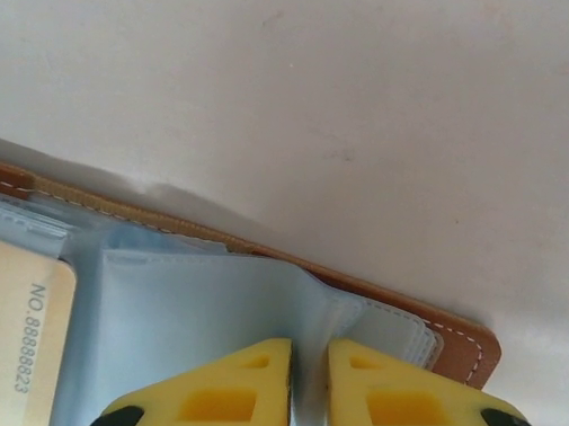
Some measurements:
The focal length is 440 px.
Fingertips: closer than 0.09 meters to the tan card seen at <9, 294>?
yep

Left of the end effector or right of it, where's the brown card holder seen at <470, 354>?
right

